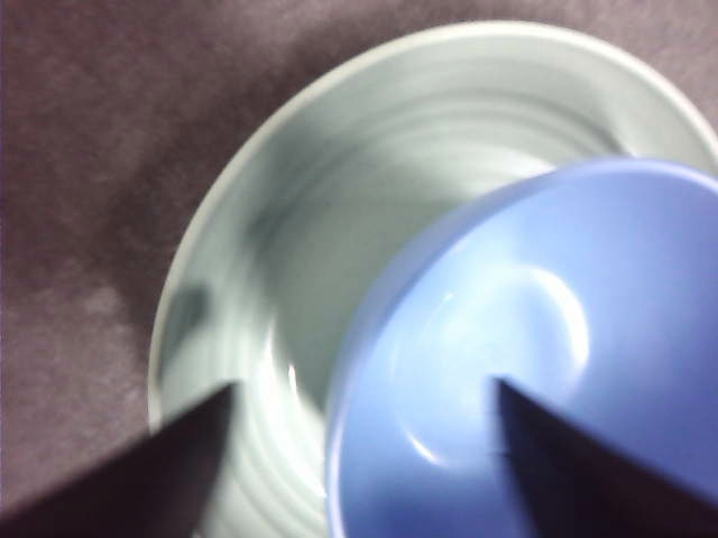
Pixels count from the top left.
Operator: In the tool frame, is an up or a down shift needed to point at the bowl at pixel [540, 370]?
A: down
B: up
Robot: A
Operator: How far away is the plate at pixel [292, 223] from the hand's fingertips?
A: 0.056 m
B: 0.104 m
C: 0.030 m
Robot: A
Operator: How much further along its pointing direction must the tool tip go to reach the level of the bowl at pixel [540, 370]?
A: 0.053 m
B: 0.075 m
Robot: A
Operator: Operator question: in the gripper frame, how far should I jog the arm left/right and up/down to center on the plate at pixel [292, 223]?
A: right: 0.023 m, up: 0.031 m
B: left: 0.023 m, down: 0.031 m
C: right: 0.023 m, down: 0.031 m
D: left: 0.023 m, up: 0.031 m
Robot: D
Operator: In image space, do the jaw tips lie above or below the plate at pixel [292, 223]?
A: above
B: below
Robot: B
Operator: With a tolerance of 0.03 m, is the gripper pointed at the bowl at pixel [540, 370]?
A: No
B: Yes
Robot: A
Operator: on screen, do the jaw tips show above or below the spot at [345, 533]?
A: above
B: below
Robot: A
